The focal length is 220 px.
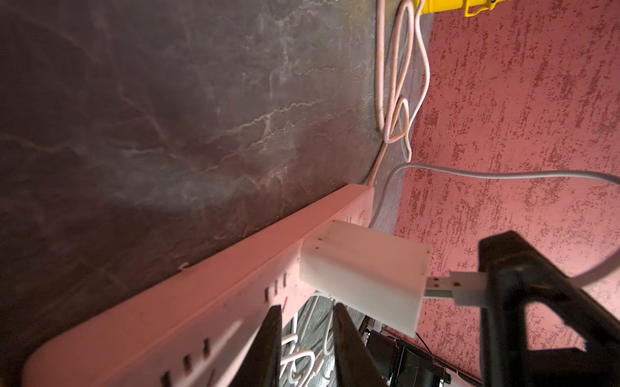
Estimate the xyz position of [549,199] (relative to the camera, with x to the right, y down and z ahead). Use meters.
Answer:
(0.544, 0.016, 0.487)

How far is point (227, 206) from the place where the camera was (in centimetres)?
10.5

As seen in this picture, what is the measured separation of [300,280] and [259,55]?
0.110 meters

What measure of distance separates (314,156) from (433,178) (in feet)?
1.831

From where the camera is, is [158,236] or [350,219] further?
[350,219]

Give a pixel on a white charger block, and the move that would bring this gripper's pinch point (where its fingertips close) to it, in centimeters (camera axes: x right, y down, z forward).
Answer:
(362, 278), offset (2.4, -1.4, 0.2)

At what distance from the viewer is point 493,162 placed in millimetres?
528

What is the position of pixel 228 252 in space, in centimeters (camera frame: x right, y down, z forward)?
(-3.7, 2.7, 10.3)

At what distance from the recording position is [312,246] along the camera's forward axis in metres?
0.114

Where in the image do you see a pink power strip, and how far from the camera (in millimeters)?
(187,302), 73 millimeters

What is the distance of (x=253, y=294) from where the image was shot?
9.0 centimetres

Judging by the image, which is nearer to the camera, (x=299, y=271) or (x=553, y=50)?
(x=299, y=271)

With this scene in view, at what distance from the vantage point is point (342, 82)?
179mm

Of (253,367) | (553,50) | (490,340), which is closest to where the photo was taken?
(253,367)

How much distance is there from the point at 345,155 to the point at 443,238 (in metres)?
0.555

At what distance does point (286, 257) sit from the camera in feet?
0.348

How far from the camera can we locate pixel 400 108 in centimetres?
34.4

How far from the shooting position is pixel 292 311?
0.394ft

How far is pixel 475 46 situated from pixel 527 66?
0.112m
